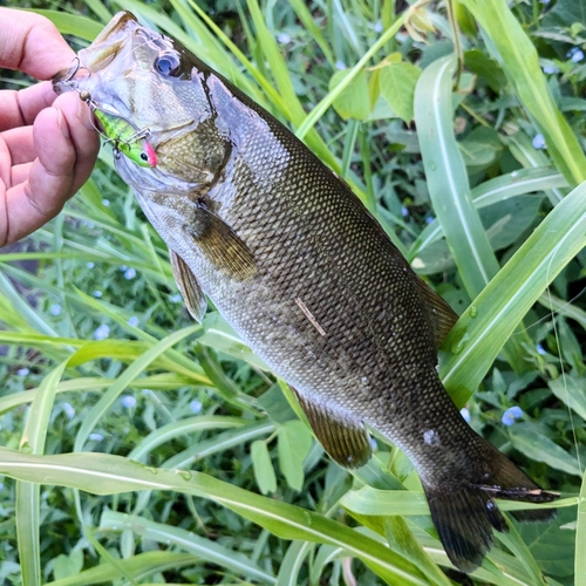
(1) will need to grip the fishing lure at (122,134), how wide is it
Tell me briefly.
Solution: I'd estimate 15 mm.
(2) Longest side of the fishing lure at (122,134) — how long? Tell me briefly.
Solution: 51 mm end to end.
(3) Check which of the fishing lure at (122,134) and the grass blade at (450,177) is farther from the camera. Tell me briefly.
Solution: That's the grass blade.
